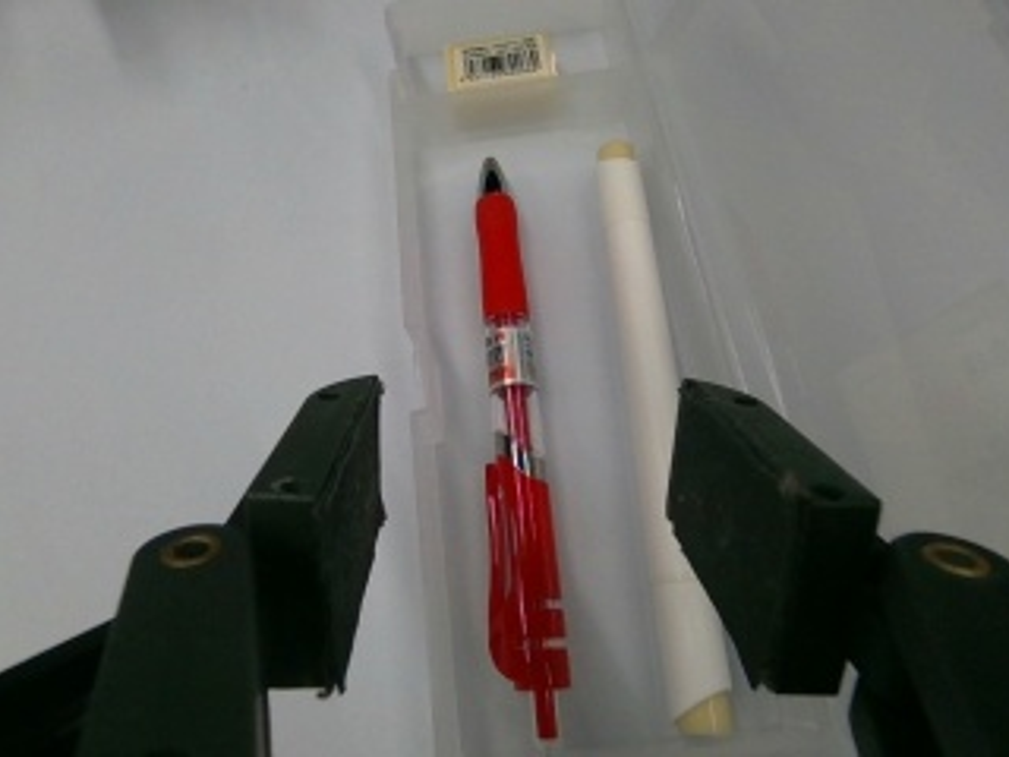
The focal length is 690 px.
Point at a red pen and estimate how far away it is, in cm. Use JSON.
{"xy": [528, 632], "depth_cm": 14.3}
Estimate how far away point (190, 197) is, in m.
0.214
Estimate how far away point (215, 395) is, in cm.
18.4
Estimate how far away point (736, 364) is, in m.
0.172
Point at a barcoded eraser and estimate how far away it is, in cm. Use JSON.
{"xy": [496, 61], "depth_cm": 20.4}
